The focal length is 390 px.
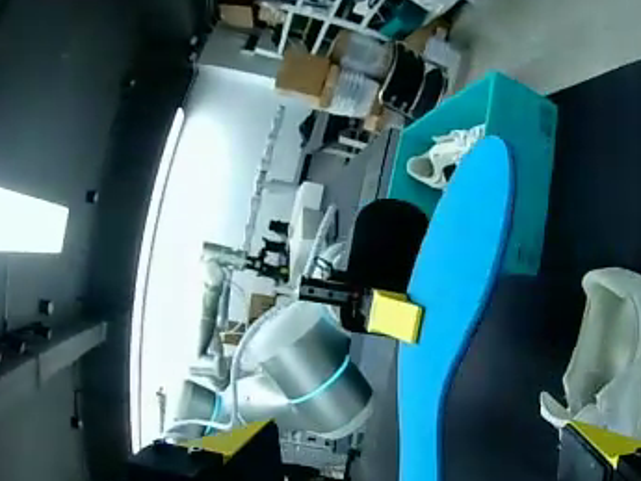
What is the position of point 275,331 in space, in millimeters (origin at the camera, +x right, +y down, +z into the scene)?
(-54, 104, 448)

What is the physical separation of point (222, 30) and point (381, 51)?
3009 mm

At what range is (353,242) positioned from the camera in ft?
1.05

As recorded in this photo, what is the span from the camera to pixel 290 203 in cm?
435.2

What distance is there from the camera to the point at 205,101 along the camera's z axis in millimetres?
4702

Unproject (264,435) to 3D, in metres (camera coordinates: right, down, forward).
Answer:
(-0.019, 0.056, 0.104)

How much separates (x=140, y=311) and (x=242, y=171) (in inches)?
82.84

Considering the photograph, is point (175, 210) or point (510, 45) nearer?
point (510, 45)

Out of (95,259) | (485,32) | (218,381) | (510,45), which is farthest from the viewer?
(95,259)

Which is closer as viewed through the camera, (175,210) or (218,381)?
(218,381)

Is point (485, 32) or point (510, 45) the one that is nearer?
point (510, 45)

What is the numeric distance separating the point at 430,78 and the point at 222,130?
358.1 cm

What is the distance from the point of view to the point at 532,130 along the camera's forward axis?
0.52 meters

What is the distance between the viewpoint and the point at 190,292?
4.57 m

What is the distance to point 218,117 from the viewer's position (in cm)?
470.1

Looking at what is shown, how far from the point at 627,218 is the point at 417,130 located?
0.51 m

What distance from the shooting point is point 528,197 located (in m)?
0.52

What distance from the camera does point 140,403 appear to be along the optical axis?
441.9cm

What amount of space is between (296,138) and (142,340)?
10.118ft

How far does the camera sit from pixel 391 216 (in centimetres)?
31.9

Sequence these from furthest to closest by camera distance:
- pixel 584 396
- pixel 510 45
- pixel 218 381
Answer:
pixel 510 45 > pixel 218 381 > pixel 584 396

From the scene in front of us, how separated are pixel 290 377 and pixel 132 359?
4849 millimetres

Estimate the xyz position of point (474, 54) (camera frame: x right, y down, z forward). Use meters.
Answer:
(1.056, -1.430, 2.532)
